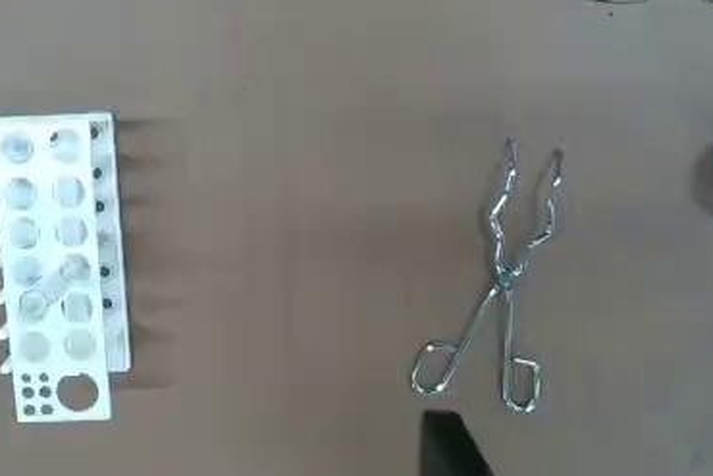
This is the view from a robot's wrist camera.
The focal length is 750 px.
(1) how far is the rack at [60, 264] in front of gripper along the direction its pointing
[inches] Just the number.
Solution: 14.7
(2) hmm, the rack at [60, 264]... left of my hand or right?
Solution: left
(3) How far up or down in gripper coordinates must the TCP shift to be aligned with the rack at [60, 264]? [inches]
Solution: 2.3 down
